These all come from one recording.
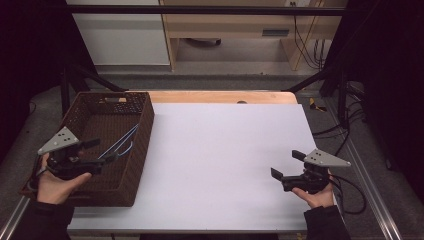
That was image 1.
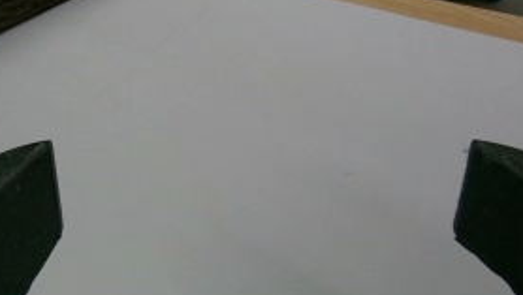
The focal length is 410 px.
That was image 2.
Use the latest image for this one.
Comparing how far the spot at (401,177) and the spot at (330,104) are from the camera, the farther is the spot at (330,104).
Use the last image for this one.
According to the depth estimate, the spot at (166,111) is 314 mm from the camera.
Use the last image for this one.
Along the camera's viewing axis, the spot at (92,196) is 255 mm out.
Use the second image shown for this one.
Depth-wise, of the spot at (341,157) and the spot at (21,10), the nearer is the spot at (341,157).
